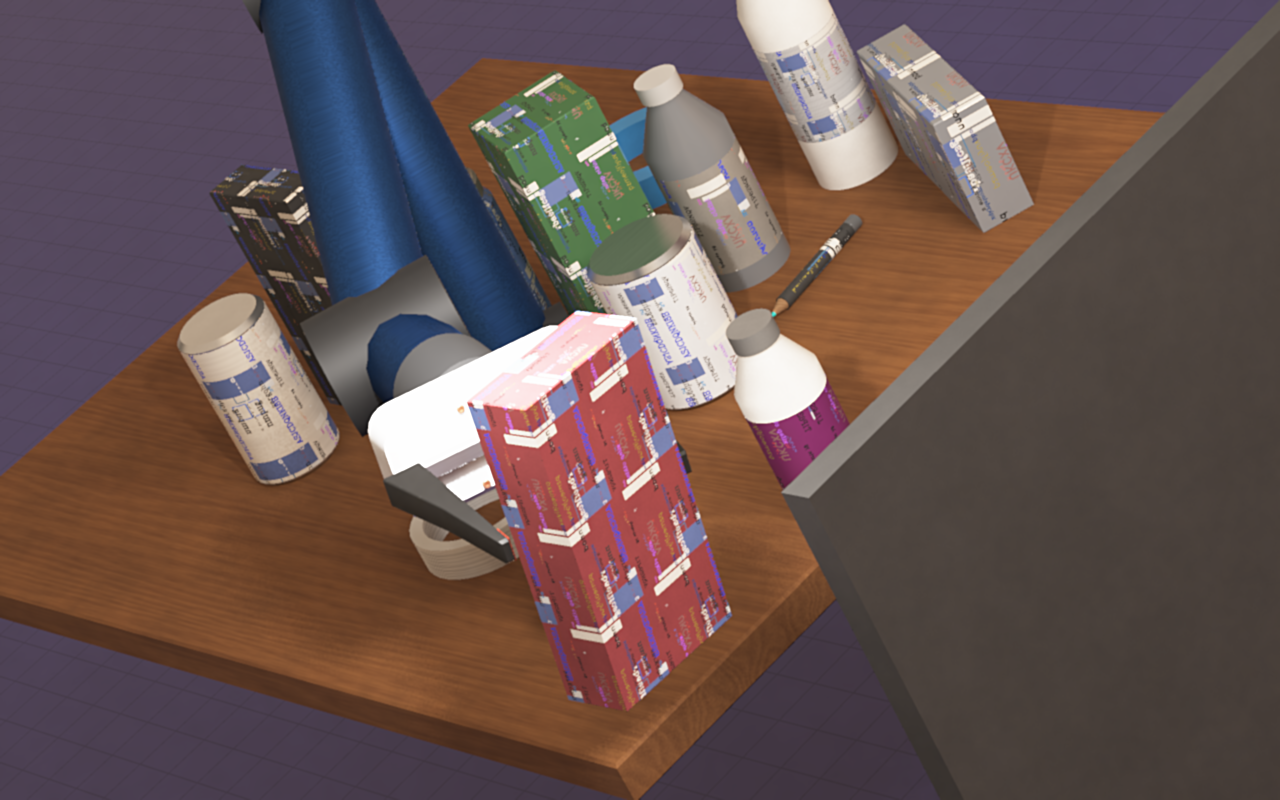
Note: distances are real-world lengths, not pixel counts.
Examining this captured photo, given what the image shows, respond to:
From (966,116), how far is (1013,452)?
616 millimetres

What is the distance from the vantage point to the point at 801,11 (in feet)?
9.123

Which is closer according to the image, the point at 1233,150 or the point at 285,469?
the point at 1233,150

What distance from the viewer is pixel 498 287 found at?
94.89 inches

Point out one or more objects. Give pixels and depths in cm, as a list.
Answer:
- box (945, 128): 267.4 cm

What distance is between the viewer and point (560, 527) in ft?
6.472

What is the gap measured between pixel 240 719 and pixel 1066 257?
6.320 feet

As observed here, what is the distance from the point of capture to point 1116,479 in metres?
2.146

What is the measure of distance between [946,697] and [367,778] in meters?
1.691

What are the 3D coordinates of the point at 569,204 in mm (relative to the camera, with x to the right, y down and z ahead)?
(-46, -127, 2705)

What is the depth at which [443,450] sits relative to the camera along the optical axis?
211.3 centimetres

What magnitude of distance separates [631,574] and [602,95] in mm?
1177

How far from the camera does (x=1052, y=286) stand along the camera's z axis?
2100 mm

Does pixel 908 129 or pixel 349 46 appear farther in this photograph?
pixel 908 129

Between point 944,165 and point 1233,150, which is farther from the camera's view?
point 944,165

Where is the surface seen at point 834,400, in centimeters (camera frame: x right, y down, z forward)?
(11.6, 0.0, 248.4)

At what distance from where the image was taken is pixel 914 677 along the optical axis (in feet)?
6.787

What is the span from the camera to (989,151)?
2.689 m
